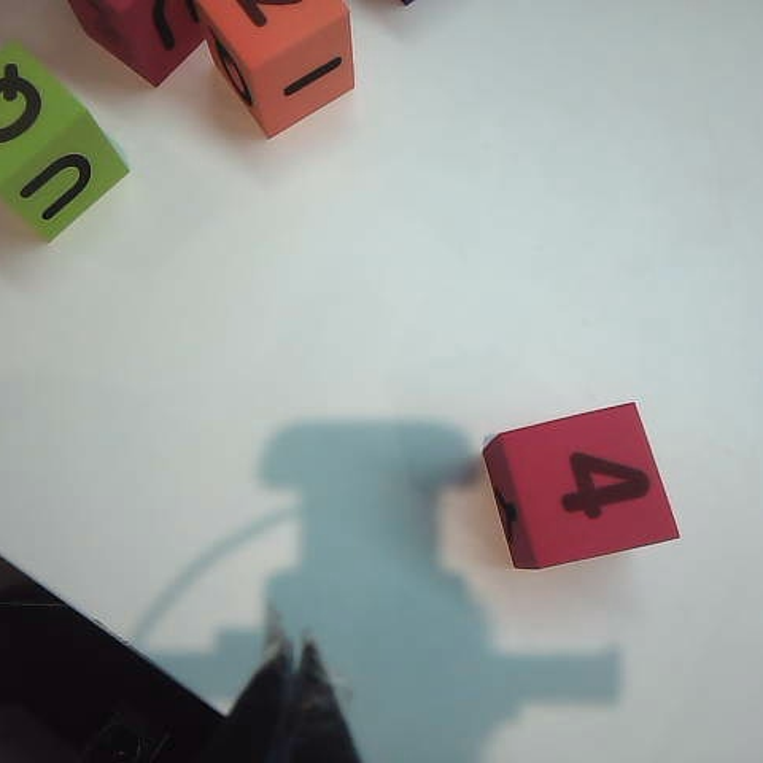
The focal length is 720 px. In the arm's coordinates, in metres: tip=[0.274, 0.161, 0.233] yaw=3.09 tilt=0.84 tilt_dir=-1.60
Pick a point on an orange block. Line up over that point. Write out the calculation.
Orange block: pixel (283, 51)
Going straight down, the gripper lands at: (355, 616)
Error right in the image ≈ -0.035 m
Error up in the image ≈ 0.225 m
Image right, in the arm's axes = (cos(yaw), sin(yaw)) = (cos(3.09), sin(3.09)) = (-0.999, 0.052)
Image up, in the arm's axes = (-sin(yaw), cos(yaw)) = (-0.052, -0.999)
Move = error right × image right + error up × image up = -0.035 × (-0.999, 0.052) + 0.225 × (-0.052, -0.999) = (0.023, -0.227) m
New position = tip + move = (0.274, 0.161) + (0.023, -0.227) = (0.297, -0.066) m
Distance to move = √(0.023² + (-0.227)²) = 0.228 m
Lined up already (within 0.02 m)? 0.228 ≥ 0.02, so no
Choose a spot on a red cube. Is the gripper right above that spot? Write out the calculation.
Red cube: pixel (577, 485)
Going straight down, the gripper lands at: (355, 616)
Error right in the image ≈ 0.080 m
Error up in the image ≈ 0.048 m
Image right, in the arm's axes = (cos(yaw), sin(yaw)) = (cos(3.09), sin(3.09)) = (-0.999, 0.052)
Image up, in the arm's axes = (-sin(yaw), cos(yaw)) = (-0.052, -0.999)
Move = error right × image right + error up × image up = 0.080 × (-0.999, 0.052) + 0.048 × (-0.052, -0.999) = (-0.082, -0.044) m
New position = tip + move = (0.274, 0.161) + (-0.082, -0.044) = (0.192, 0.117) m
Distance to move = √((-0.082)² + (-0.044)²) = 0.093 m
Lined up (within 0.02 m)? 0.093 ≥ 0.02, so no
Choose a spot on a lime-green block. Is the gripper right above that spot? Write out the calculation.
Lime-green block: pixel (78, 166)
Going straight down, the gripper lands at: (355, 616)
Error right in the image ≈ -0.126 m
Error up in the image ≈ 0.186 m
Image right, in the arm's axes = (cos(yaw), sin(yaw)) = (cos(3.09), sin(3.09)) = (-0.999, 0.052)
Image up, in the arm's axes = (-sin(yaw), cos(yaw)) = (-0.052, -0.999)
Move = error right × image right + error up × image up = -0.126 × (-0.999, 0.052) + 0.186 × (-0.052, -0.999) = (0.116, -0.192) m
New position = tip + move = (0.274, 0.161) + (0.116, -0.192) = (0.390, -0.031) m
Distance to move = √(0.116² + (-0.192)²) = 0.224 m
Lined up (within 0.02 m)? 0.224 ≥ 0.02, so no
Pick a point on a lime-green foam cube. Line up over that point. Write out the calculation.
Lime-green foam cube: pixel (19, 127)
Going straight down, the gripper lands at: (355, 616)
Error right in the image ≈ -0.141 m
Error up in the image ≈ 0.188 m
Image right, in the arm's axes = (cos(yaw), sin(yaw)) = (cos(3.09), sin(3.09)) = (-0.999, 0.052)
Image up, in the arm's axes = (-sin(yaw), cos(yaw)) = (-0.052, -0.999)
Move = error right × image right + error up × image up = -0.141 × (-0.999, 0.052) + 0.188 × (-0.052, -0.999) = (0.131, -0.195) m
New position = tip + move = (0.274, 0.161) + (0.131, -0.195) = (0.405, -0.034) m
Distance to move = √(0.131² + (-0.195)²) = 0.235 m
Lined up already (within 0.02 m)? 0.235 ≥ 0.02, so no
